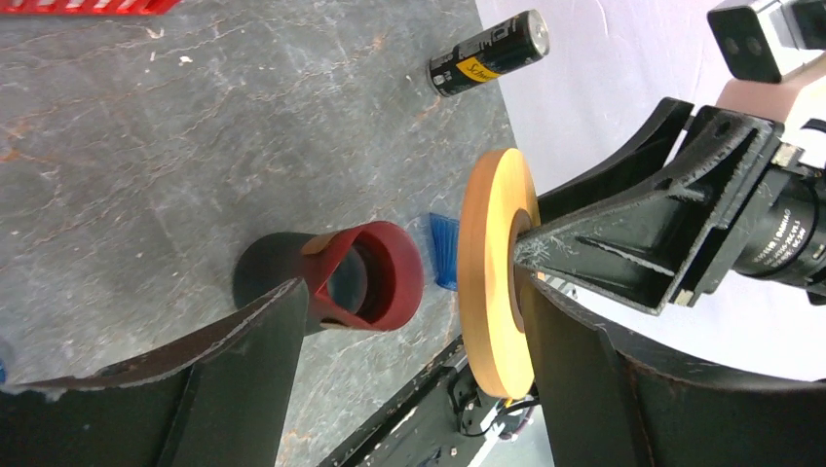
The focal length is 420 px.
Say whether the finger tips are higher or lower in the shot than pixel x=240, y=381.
In the shot, the finger tips appear higher than pixel x=240, y=381.
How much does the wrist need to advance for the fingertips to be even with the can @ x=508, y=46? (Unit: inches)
Approx. 15.2 inches.
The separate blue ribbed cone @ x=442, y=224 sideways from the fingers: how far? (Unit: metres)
Looks like 0.031 metres to the right.
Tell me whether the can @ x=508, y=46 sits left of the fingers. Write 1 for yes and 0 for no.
0
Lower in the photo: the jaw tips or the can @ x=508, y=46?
In the photo, the jaw tips appear lower than the can @ x=508, y=46.
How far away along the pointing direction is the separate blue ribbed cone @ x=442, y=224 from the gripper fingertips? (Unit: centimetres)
25.9 centimetres ahead.
